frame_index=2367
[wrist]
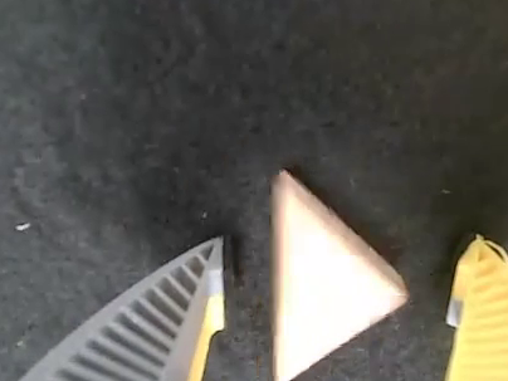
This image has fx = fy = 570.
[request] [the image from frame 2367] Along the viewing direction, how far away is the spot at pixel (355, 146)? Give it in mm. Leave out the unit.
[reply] 103
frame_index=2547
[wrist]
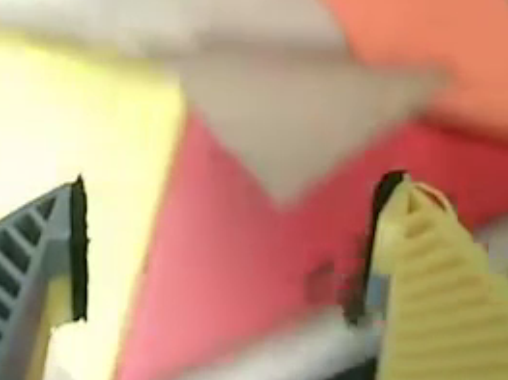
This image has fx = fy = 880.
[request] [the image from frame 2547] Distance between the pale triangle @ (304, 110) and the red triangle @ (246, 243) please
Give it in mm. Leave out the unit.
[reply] 26
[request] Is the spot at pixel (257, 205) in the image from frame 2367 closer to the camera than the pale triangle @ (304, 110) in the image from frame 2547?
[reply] yes
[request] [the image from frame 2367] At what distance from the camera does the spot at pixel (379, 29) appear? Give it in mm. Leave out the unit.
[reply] 93
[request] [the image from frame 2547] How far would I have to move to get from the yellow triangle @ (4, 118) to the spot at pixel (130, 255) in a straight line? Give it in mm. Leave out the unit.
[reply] 33
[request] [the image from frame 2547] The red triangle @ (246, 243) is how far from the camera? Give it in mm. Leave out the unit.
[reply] 155
